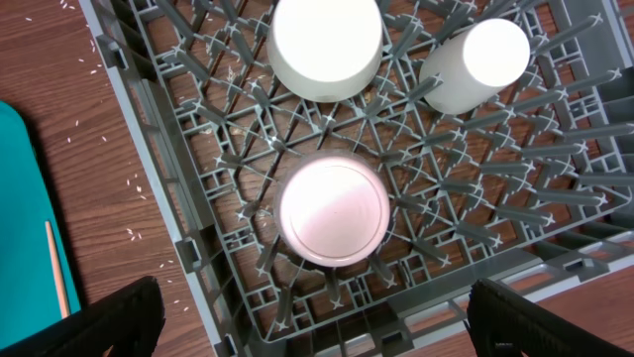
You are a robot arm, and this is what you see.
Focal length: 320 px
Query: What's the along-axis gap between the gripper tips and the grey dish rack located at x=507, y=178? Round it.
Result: roughly 27 cm
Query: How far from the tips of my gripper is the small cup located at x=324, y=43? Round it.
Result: roughly 24 cm
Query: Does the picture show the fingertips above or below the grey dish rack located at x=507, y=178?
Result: below
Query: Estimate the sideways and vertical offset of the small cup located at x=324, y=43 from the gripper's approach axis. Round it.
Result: 1 cm right; 6 cm up
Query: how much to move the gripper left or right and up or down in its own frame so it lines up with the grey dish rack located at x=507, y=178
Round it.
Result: 22 cm right; 8 cm down
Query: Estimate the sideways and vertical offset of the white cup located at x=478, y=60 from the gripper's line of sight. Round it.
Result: 13 cm right; 5 cm up
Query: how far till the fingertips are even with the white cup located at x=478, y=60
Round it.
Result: roughly 21 cm
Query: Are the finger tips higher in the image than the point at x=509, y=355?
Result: yes
